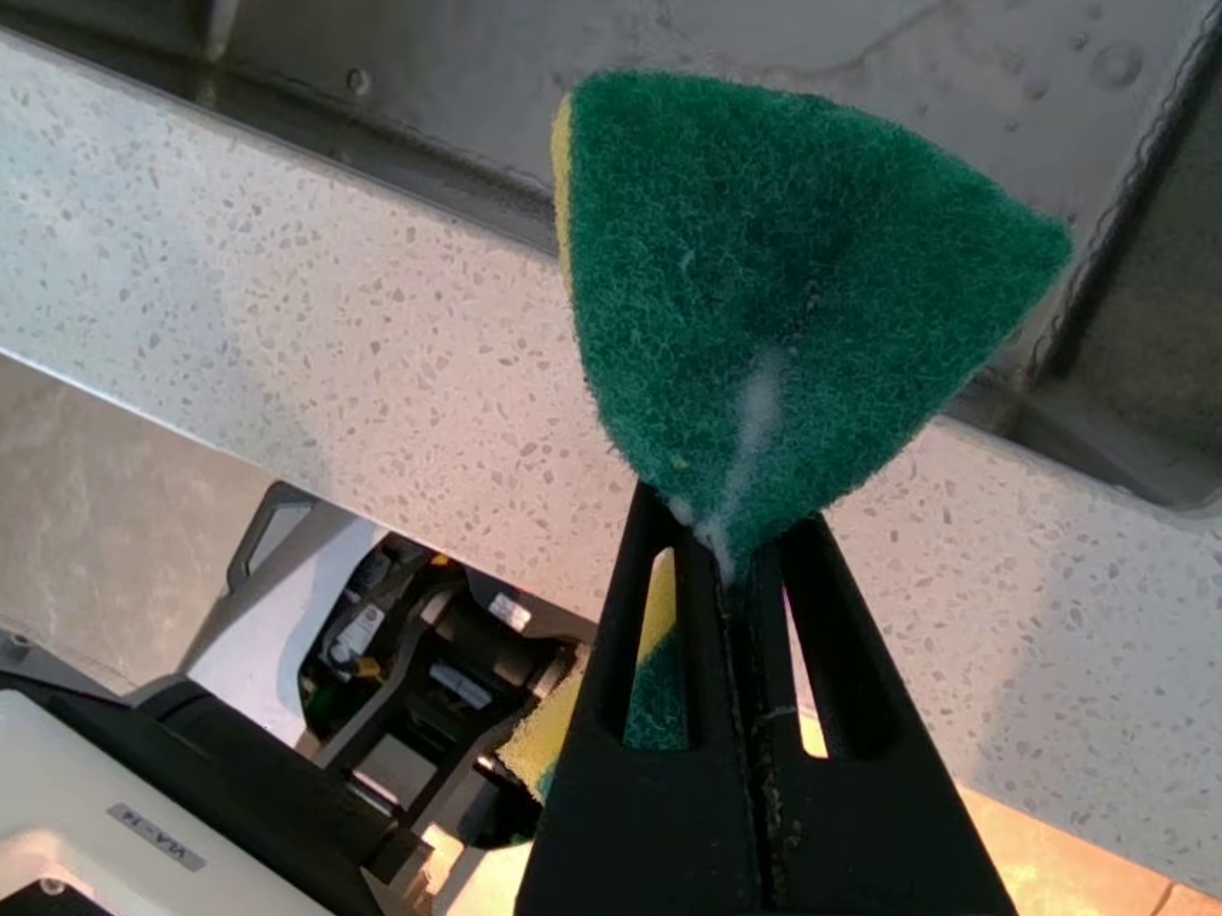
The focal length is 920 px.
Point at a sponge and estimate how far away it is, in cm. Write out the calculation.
Position in the image: (778, 290)
Endpoints: (611, 71), (919, 431)
Apparent size = √((919 - 611)² + (431 - 71)²) = 474 px
Actual size ≈ 5.1 cm
Distance = focal length · actual size / apparent size = 920 · 5.1 / 474 = 9.9 cm
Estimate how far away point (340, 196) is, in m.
0.282
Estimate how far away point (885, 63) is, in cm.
43.5
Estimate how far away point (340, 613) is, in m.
1.049
